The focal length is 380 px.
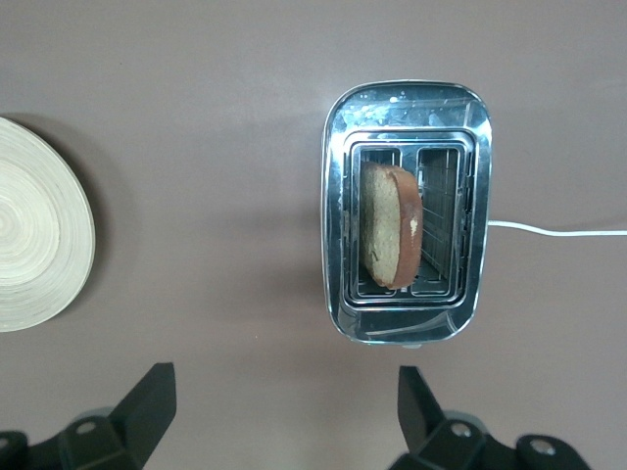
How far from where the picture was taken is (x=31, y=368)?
584 mm

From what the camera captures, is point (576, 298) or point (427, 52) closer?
point (427, 52)

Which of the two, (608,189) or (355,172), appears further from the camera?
(608,189)

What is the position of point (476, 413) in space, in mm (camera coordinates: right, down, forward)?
(257, 284, 603)

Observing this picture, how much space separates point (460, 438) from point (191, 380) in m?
0.57

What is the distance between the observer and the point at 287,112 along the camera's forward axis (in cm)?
50.6

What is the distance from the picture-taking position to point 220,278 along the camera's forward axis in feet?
1.82

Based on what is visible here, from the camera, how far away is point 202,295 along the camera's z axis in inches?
22.03

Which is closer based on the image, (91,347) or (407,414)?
(407,414)

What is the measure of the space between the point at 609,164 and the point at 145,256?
2.187 feet

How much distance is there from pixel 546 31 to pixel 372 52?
0.737ft

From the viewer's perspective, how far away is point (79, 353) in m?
0.58

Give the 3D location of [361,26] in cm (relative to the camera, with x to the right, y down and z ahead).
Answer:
(5.8, -27.0, 48.4)

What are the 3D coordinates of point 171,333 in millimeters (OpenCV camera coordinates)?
(-218, 147, 572)

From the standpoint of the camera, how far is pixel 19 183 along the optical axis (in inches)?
20.27

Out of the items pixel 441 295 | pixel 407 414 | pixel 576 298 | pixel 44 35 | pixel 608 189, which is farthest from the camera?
pixel 576 298

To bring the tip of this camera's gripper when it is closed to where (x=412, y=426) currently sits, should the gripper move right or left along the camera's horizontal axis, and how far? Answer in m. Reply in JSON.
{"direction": "right", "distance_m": 0.044}

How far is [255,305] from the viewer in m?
0.56

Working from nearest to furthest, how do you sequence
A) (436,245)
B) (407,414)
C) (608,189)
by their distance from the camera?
(407,414)
(436,245)
(608,189)

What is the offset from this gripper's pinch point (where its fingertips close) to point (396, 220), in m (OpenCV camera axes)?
(0.075, -0.072, 0.141)

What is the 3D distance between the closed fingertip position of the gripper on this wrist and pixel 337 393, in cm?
47.1

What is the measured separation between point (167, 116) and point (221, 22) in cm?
14.1

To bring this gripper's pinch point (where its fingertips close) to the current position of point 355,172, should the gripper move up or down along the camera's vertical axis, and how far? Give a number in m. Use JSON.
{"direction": "up", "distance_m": 0.117}

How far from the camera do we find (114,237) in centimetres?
54.3

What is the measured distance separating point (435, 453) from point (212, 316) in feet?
1.68

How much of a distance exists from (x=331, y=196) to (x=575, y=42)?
41.1cm

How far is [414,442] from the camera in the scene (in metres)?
0.13
